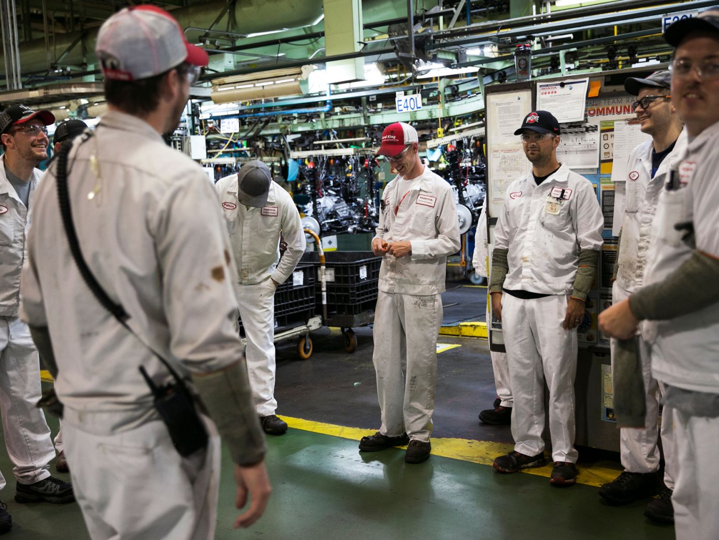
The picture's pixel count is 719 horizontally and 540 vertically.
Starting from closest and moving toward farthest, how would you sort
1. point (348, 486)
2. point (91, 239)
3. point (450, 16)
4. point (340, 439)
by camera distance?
point (91, 239) < point (348, 486) < point (340, 439) < point (450, 16)

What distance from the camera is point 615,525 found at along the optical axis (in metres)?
3.38

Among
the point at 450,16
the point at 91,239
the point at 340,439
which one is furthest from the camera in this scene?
the point at 450,16

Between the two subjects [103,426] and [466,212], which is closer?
[103,426]

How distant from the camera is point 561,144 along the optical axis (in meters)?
4.21

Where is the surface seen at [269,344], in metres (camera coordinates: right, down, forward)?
(-0.68, 0.57, 5.21)

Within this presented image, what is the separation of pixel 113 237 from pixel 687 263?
144 cm

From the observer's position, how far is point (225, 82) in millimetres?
7677

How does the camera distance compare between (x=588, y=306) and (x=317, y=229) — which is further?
(x=317, y=229)

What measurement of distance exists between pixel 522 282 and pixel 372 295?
150 inches

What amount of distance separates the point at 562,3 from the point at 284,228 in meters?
3.54

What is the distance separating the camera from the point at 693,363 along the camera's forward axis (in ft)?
6.09

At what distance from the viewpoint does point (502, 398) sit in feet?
16.7

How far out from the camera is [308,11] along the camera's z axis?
8131mm

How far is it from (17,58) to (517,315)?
7.09 metres

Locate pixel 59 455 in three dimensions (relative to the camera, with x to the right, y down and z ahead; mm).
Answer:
(-1941, 1203, 4443)

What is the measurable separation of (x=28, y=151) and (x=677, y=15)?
4.59 metres

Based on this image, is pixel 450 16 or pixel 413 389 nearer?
pixel 413 389

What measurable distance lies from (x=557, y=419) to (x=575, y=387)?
1.24 ft

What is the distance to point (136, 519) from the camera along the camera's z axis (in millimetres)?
1628

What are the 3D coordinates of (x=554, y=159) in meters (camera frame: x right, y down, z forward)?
(1.16, -0.66, 4.01)

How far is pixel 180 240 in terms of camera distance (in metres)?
1.51

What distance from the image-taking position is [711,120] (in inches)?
72.7
